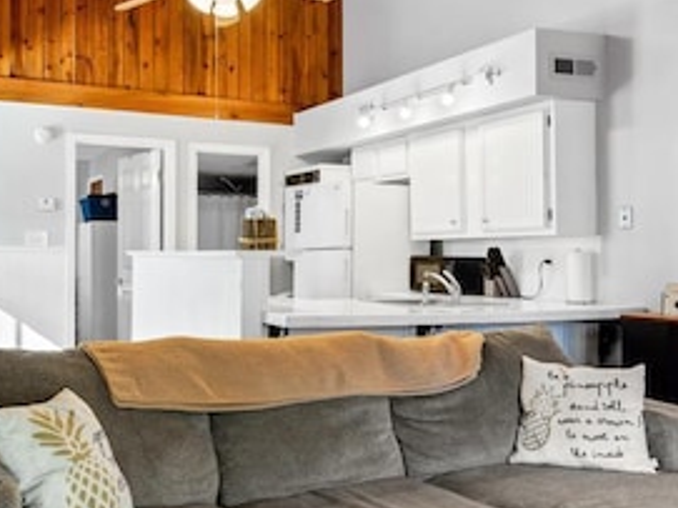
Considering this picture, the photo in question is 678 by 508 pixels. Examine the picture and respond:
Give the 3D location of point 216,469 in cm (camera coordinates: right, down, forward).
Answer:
(-37, 63, 238)

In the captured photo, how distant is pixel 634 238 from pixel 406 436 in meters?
2.49

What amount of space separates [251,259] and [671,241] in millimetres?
2235

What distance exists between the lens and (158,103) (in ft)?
20.9

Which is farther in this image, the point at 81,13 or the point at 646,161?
the point at 81,13

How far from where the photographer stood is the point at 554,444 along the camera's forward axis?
2863 mm

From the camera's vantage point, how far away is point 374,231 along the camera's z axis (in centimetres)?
595

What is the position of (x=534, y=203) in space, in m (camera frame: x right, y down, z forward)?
(1.06, -0.28, 4.79)

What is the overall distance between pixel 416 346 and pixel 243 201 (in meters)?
6.45

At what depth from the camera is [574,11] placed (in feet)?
16.4

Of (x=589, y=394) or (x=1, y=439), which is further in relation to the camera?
(x=589, y=394)

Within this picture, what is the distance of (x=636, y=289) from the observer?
4701 millimetres

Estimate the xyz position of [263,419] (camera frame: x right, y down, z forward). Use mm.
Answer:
(-237, 505, 2488)

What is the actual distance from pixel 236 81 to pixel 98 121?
1.18 metres

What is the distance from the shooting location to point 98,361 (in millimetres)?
2365

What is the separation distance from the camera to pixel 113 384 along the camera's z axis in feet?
7.55

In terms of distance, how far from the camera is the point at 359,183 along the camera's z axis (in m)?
6.11

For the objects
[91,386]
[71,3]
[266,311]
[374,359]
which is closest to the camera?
[91,386]

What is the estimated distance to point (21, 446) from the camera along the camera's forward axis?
6.21ft

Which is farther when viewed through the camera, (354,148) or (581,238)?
(354,148)

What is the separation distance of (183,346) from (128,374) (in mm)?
227

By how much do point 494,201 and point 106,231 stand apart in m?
3.74

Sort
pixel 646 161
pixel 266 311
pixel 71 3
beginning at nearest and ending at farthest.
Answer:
pixel 266 311, pixel 646 161, pixel 71 3
